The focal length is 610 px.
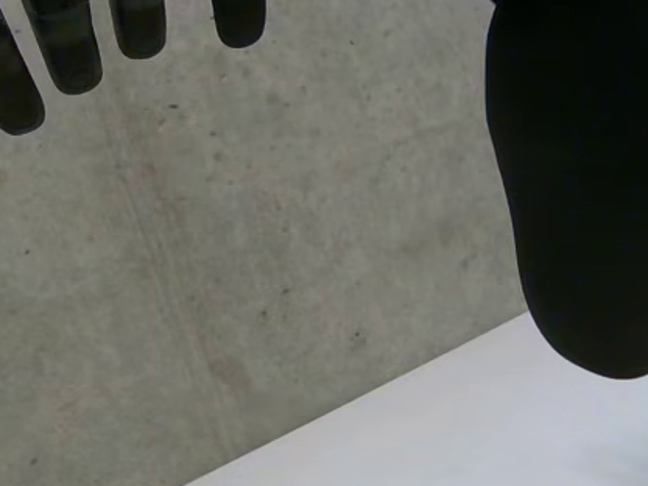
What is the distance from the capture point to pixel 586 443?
1.751 feet

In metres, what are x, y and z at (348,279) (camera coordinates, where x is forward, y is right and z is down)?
(0.814, 0.030, 0.049)

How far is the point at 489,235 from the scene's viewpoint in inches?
36.40

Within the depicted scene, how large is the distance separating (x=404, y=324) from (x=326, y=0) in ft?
1.459

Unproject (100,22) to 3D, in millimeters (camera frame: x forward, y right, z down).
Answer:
(682, -256, -252)

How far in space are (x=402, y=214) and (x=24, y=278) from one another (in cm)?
49.3

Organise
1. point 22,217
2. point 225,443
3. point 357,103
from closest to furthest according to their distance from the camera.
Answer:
point 22,217, point 225,443, point 357,103

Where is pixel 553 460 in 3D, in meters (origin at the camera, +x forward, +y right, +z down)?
(0.521, 0.189, 0.181)

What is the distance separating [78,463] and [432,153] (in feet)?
2.004

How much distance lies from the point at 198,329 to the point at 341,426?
0.206 metres

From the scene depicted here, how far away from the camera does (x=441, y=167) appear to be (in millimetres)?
891

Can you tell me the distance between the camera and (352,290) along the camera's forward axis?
0.816 meters

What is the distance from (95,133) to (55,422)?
0.328 metres

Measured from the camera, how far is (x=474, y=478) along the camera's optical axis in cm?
52.7

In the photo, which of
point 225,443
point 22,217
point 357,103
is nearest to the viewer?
point 22,217

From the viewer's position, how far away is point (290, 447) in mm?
710

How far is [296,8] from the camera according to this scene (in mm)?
798

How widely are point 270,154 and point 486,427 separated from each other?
1.321 feet

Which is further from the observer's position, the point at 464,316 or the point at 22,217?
the point at 464,316

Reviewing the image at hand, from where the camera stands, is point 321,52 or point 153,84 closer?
point 153,84

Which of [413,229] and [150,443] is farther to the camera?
[413,229]

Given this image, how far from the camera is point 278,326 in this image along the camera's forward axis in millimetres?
766

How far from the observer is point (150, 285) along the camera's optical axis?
0.694m
